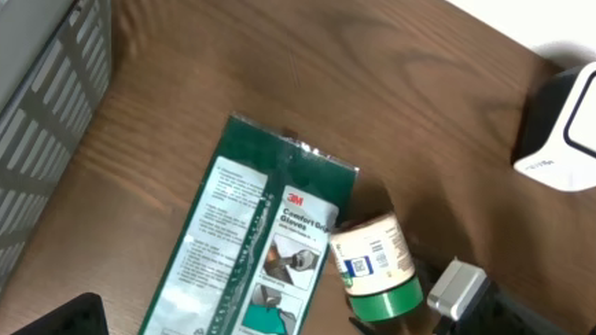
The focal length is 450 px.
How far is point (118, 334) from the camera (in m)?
0.38
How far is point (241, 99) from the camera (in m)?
0.44
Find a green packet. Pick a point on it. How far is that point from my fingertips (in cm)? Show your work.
Where the fingertips would meet: pixel (285, 318), depth ~ 9.5 cm
Green packet: pixel (224, 319), depth ~ 39.3 cm
Forward = object depth - fingertip depth = 39.3 - 9.5 = 29.8 cm
Right of the fingertips ~ -5.7 cm
Down from the fingertips ~ 10.7 cm
Straight-line distance = sqrt(forward**2 + right**2 + down**2) = sqrt(29.8**2 + (-5.7)**2 + 10.7**2) = 32.2 cm
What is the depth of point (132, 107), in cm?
41.6
